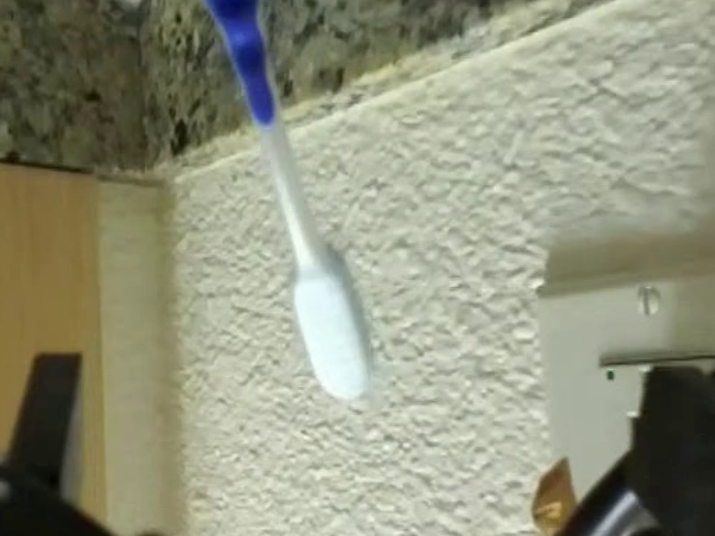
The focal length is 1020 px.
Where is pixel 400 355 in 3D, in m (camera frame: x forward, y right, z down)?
(0.343, 0.013, 0.029)

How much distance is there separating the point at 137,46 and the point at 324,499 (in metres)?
0.210

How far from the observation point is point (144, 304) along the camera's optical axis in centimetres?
42.4

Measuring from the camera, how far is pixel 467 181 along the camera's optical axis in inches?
12.85

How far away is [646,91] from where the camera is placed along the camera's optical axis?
28.5 cm

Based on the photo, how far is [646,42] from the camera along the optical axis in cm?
28.7

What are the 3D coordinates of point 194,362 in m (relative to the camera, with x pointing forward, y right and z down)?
(0.421, -0.068, 0.040)

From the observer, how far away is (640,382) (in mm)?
275

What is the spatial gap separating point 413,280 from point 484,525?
0.079 meters

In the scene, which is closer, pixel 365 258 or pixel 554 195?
pixel 554 195

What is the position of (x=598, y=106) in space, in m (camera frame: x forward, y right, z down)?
(0.295, 0.064, -0.044)

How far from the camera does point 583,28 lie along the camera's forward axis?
0.302m

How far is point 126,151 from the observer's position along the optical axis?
42.5cm

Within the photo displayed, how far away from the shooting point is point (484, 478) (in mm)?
317

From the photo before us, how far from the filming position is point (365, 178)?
1.178 feet

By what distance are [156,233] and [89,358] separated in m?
0.066

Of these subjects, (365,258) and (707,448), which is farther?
(365,258)

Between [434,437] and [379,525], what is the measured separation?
4.0 cm

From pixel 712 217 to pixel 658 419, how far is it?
4.64 inches

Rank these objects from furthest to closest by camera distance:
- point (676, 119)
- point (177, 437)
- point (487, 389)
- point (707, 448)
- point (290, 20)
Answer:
point (177, 437) > point (290, 20) > point (487, 389) > point (676, 119) > point (707, 448)

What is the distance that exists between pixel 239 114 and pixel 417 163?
0.080 m

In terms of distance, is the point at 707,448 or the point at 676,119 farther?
the point at 676,119

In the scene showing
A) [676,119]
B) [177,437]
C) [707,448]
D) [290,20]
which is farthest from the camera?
[177,437]
